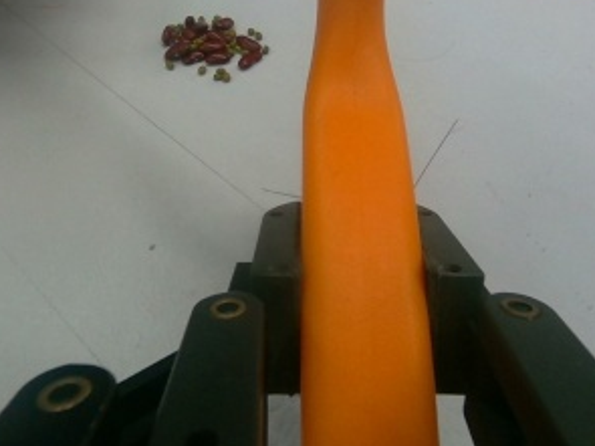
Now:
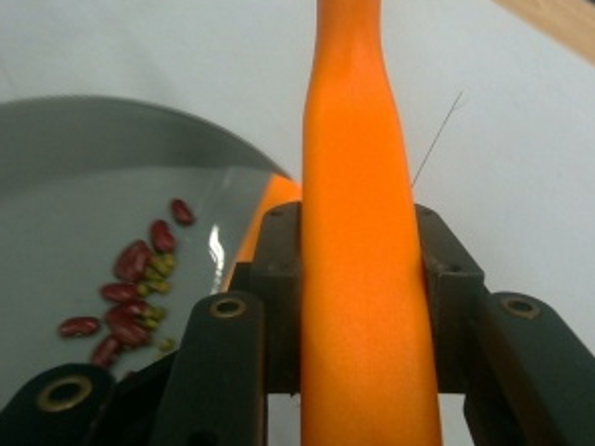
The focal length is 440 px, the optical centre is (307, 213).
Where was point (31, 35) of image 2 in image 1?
out of view
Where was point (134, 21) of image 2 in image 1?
out of view
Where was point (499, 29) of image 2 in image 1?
out of view
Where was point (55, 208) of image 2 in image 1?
out of view
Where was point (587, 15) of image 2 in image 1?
out of view
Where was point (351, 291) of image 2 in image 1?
moved
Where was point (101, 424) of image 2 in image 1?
on the gripper
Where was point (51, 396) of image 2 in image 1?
on the gripper
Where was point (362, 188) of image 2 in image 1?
moved
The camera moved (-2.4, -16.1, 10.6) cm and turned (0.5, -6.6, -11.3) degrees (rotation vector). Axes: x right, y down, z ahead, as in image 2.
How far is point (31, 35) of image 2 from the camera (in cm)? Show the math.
Match in image 1: out of view, so can't triangulate
Estimated depth ≈ 26.1 cm
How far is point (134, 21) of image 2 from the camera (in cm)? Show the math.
Match in image 1: out of view, so can't triangulate
Estimated depth ≈ 27.2 cm
